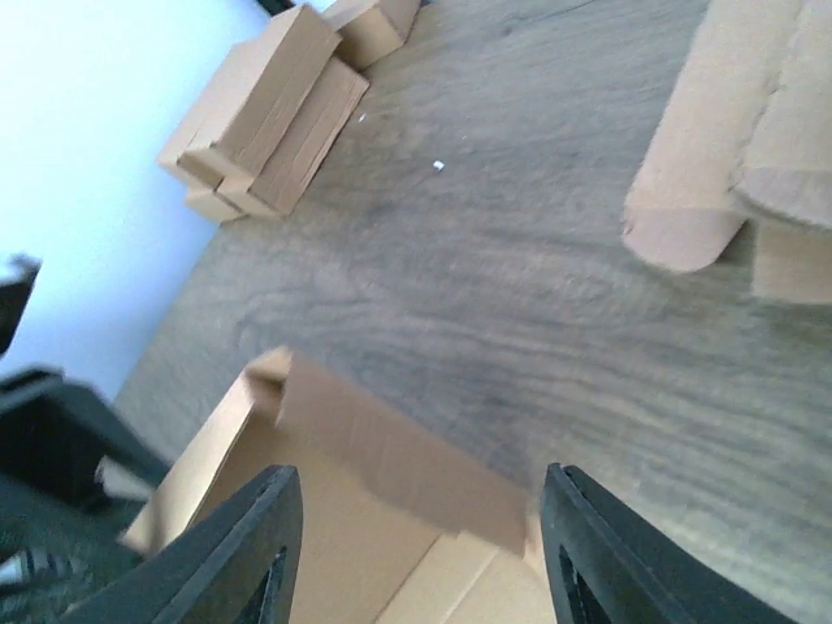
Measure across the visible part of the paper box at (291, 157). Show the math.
Actual size ≈ 20.1 cm
Opposite edges: (244, 210), (362, 78)
Size in pixels = √((362 − 244)² + (210 − 78)²) = 177 px
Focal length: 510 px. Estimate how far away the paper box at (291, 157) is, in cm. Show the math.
Depth = focal length × actual size ÷ size in pixels = 510 × 20.1 ÷ 177 = 57.9 cm
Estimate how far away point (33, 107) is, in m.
0.583
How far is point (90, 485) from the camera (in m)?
0.220
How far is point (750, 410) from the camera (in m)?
0.192
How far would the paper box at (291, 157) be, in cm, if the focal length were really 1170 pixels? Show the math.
Depth = focal length × actual size ÷ size in pixels = 1170 × 20.1 ÷ 177 = 132.9 cm
